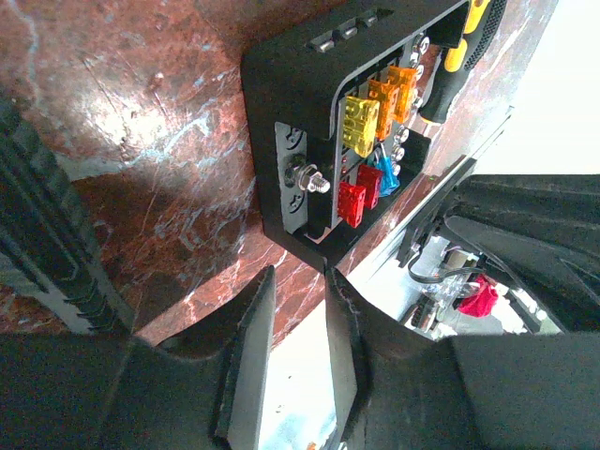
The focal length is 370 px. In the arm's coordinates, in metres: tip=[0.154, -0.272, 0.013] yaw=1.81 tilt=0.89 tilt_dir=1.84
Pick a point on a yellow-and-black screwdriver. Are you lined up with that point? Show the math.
Yellow-and-black screwdriver: at (486, 13)
Spot straight below the gripper: (252, 247)
Gap right in the picture ~ 0.168 m
Gap up in the picture ~ 0.052 m
Picture right, in the arm's axes = (cos(yaw), sin(yaw)) = (cos(1.81), sin(1.81)) = (-0.237, 0.972)
Picture up, in the arm's axes = (-sin(yaw), cos(yaw)) = (-0.972, -0.237)
Move = gap right * picture right + gap up * picture up = 0.168 * (-0.237, 0.972) + 0.052 * (-0.972, -0.237) = (-0.090, 0.151) m
New position = tip + move = (0.154, -0.272) + (-0.090, 0.151) = (0.064, -0.121) m
Distance to move = sqrt((-0.090)**2 + 0.151**2) = 0.176 m
Lined up (within 0.02 m)? 0.176 >= 0.02, so no
